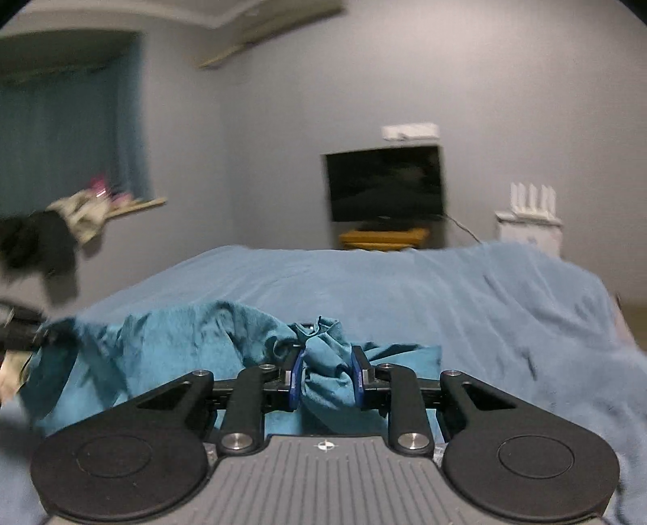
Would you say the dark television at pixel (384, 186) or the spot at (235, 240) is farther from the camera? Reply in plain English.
I'd go with the spot at (235, 240).
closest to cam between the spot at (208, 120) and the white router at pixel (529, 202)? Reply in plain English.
The closer one is the white router at pixel (529, 202).
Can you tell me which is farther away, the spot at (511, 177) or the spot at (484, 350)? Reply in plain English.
The spot at (511, 177) is further away.
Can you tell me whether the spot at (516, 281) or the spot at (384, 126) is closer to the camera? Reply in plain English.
The nearer one is the spot at (516, 281).
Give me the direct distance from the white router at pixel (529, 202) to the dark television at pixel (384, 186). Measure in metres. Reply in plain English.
Roughly 1.07 metres.
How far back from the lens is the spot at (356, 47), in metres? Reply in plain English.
Depth: 1.90 metres.
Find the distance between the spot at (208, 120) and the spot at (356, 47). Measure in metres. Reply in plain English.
That's roughly 1.67 metres.
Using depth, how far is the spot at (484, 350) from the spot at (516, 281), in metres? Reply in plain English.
Roughly 0.29 metres.
